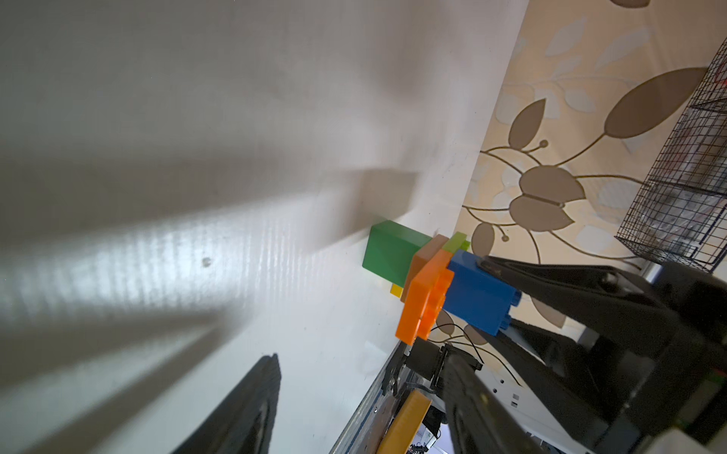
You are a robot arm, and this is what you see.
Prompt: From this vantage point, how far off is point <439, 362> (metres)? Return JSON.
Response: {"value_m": 0.476}

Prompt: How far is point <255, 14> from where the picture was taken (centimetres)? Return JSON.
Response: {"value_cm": 6.6}

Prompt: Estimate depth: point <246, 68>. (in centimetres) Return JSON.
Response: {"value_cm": 6.8}

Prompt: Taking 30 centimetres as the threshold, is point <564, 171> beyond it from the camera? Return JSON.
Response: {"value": true}

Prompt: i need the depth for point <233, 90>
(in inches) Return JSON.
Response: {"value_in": 2.7}

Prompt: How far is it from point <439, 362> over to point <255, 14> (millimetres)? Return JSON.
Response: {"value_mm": 531}

